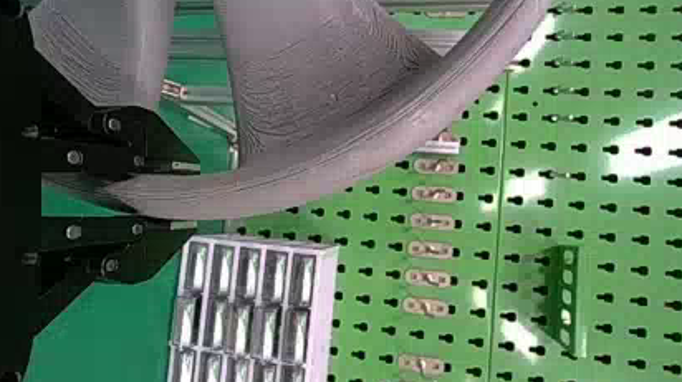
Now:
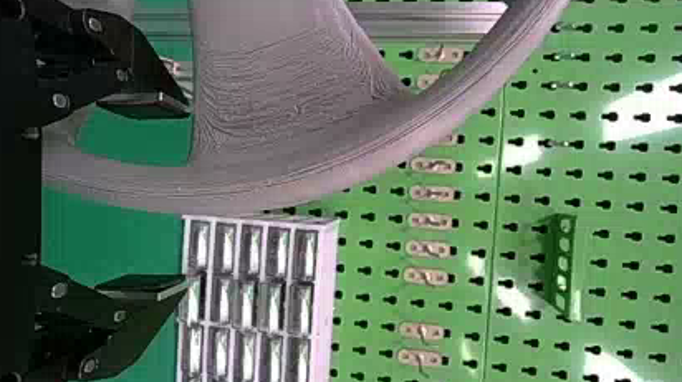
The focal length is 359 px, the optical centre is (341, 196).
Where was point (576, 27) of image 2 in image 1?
[575, 63]
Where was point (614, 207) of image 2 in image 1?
[619, 240]
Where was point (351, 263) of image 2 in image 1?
[350, 291]
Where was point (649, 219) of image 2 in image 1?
[655, 253]
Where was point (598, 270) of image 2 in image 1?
[604, 305]
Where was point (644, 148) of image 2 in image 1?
[647, 181]
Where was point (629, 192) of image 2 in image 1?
[634, 225]
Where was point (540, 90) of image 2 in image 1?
[541, 122]
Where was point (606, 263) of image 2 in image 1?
[613, 298]
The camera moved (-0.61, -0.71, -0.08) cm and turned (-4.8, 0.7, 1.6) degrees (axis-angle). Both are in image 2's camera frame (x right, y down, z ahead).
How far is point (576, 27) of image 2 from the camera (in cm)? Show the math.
Same point in image 1: (575, 63)
Lens distortion: small
With the camera's turn undone = (575, 63) rotated by (4.8, -0.7, -1.6) degrees = (573, 22)
Shift in y = 22 - 27 = -5 px, too small to triangulate
Estimated depth ≈ 60.7 cm
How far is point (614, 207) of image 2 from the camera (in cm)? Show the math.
Same point in image 1: (619, 240)
Lens distortion: small
With the camera's turn undone = (619, 240) rotated by (4.8, -0.7, -1.6) degrees = (611, 202)
Shift in y = 202 - 207 = -5 px, too small to triangulate
Estimated depth ≈ 59.4 cm
